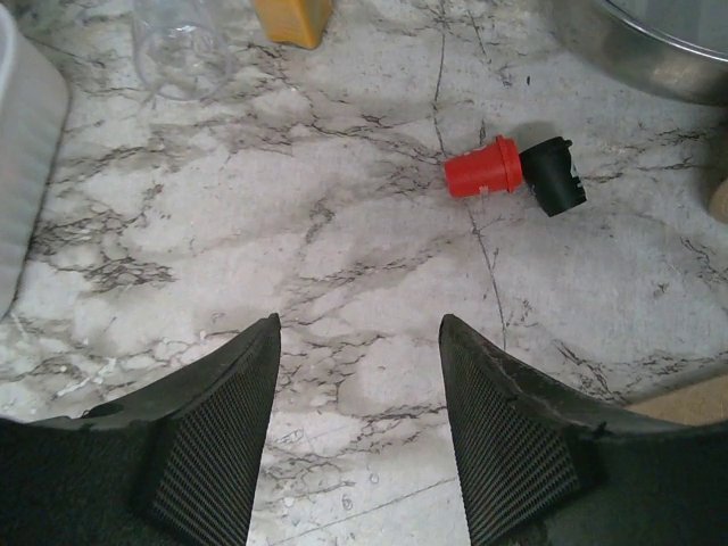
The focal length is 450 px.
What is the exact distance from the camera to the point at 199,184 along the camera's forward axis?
0.32 m

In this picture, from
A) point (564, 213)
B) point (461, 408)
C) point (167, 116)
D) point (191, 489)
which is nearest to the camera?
point (191, 489)

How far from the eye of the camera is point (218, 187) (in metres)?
0.32

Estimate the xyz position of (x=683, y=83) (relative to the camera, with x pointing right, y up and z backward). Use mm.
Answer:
(189, 115, -264)

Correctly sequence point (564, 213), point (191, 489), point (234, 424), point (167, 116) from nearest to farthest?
point (191, 489)
point (234, 424)
point (564, 213)
point (167, 116)

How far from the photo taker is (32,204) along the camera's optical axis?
0.32 meters

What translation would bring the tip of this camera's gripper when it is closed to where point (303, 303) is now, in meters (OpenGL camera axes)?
(-0.036, 0.000, -0.148)

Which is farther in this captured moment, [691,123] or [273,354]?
[691,123]

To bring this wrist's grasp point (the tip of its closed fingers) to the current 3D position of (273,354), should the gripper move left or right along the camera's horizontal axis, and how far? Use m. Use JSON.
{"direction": "left", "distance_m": 0.022}

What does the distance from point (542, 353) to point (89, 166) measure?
349 millimetres

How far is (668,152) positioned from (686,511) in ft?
1.03

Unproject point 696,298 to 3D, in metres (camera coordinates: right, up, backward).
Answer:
(0.201, -0.014, -0.269)

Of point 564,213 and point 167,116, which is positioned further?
point 167,116

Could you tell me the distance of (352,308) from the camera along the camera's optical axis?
292 millimetres

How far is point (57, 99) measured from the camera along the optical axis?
33.1cm

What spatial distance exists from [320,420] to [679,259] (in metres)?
0.24

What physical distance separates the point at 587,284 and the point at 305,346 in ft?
0.60

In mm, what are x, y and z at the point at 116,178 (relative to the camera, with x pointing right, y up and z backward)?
(-187, 73, -331)

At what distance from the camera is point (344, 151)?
1.029 feet

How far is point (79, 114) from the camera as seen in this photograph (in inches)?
13.60

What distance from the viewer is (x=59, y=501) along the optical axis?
4.6cm

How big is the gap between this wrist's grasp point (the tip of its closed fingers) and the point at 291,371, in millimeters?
153

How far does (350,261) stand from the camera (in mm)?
298

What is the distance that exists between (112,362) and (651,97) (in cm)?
40.7

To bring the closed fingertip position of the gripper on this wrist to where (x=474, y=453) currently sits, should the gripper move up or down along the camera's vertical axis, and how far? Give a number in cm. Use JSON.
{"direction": "down", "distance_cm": 2.3}

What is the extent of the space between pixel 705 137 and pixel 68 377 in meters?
0.46

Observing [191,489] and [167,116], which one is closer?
[191,489]
